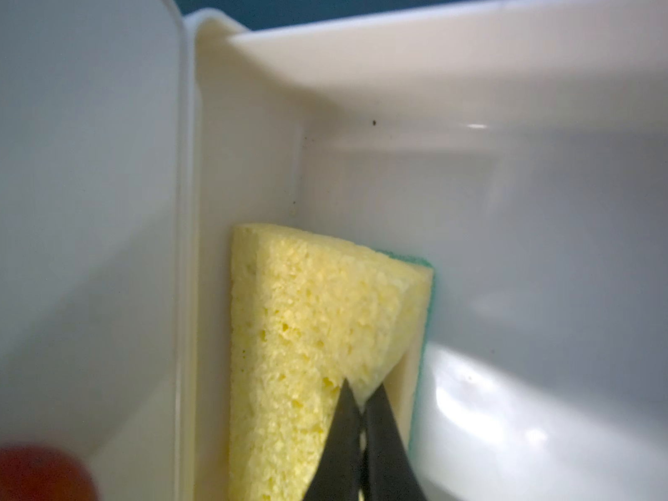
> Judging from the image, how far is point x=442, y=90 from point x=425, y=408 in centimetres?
11.5
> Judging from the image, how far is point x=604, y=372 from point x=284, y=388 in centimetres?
10.5
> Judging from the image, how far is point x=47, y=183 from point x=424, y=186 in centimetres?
10.3
